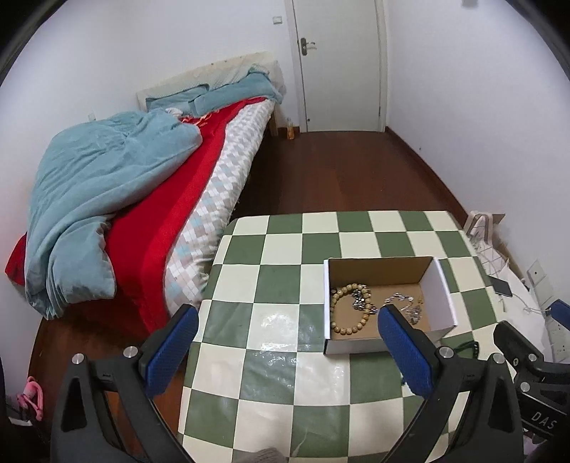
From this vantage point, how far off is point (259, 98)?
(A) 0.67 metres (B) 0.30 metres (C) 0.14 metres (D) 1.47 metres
D
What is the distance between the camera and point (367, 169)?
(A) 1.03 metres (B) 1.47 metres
B
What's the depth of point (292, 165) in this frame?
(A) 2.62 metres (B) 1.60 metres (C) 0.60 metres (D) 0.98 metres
B
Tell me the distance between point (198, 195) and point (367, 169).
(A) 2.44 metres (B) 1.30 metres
B
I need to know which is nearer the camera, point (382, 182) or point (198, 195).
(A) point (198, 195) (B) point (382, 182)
A
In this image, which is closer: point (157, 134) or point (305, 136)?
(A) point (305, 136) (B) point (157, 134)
B
